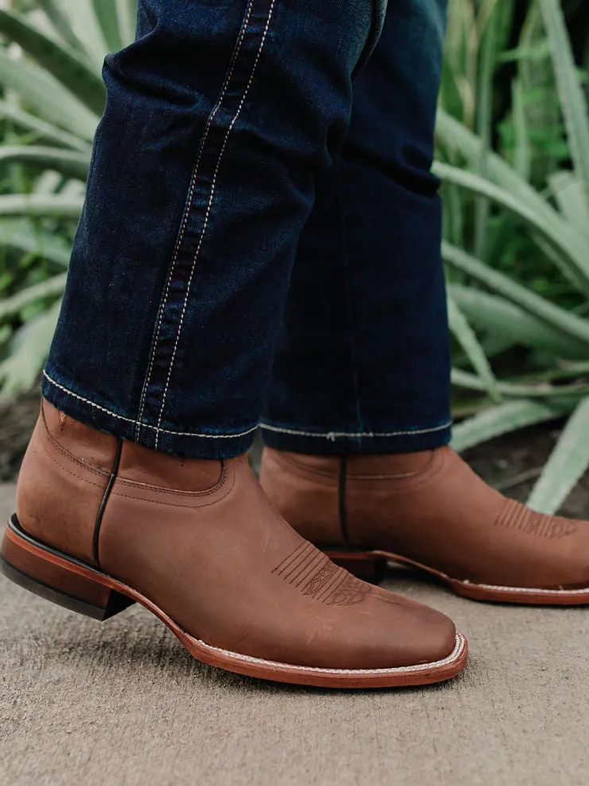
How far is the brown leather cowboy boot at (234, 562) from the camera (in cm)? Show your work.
Edge pixels: (16, 492), (466, 642)
Physical size ≈ 34.3 cm
Size in pixels = √((466 − 16)² + (642 − 492)²) = 474 px
Focal length ≈ 830 px
Distance from the camera = focal length × physical size ÷ size in pixels = 830 × 34.3 ÷ 474 = 60.1 cm
